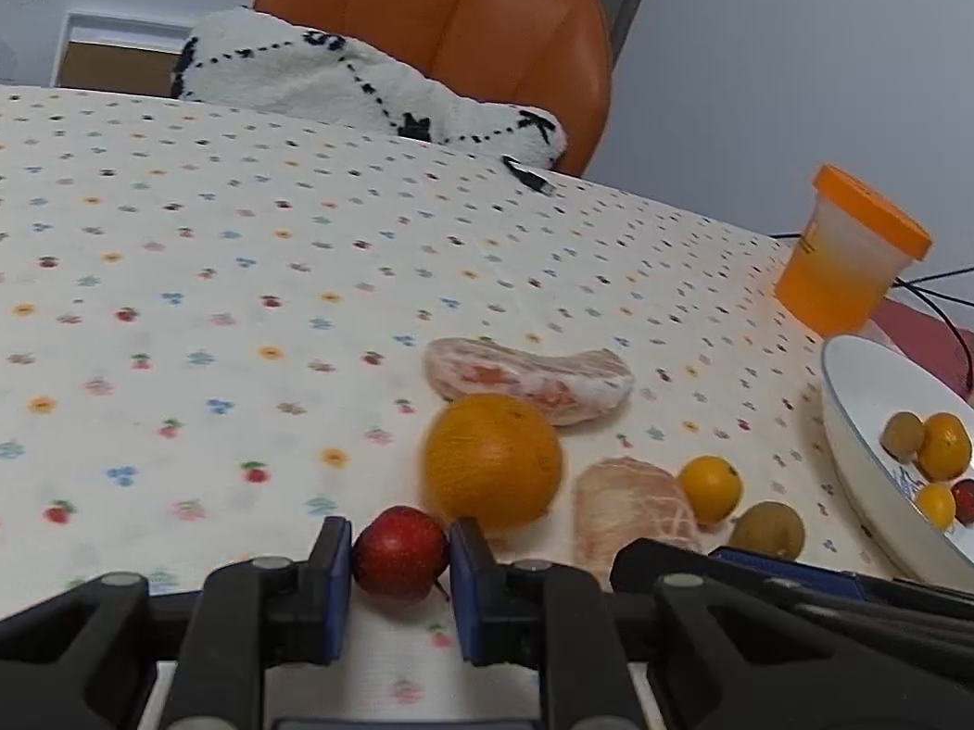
Which side of the photo is the kiwi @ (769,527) not on, left or right? Format: JSON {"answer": "left"}
A vertical partition drawn in the image halfway between the small red fruit @ (398,560) and the kiwi splits the picture in two. Which part holds the kiwi: left or right? Format: JSON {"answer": "right"}
